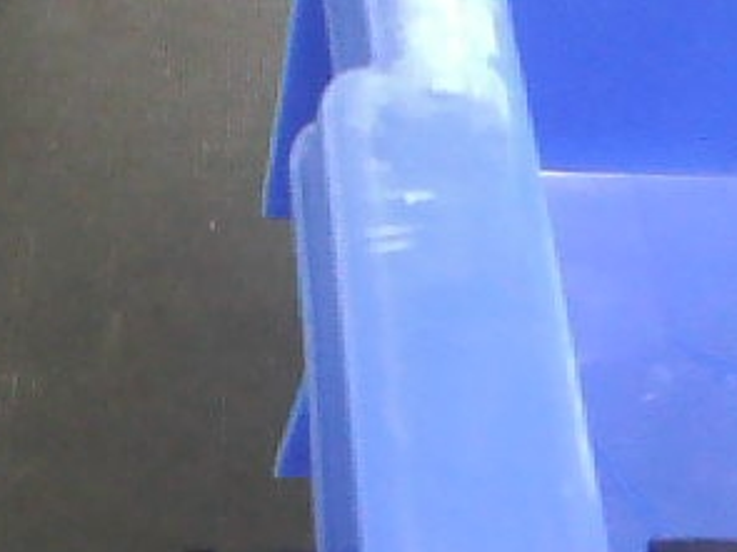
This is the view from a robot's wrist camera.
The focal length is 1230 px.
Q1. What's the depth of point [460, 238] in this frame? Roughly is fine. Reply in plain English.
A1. Point [460, 238] sits 11 centimeters from the camera.

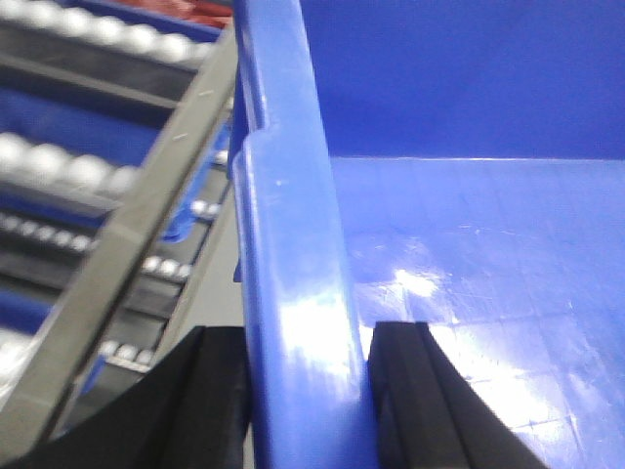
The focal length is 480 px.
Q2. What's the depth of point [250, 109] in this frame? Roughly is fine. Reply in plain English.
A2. Point [250, 109] sits 12 centimeters from the camera.

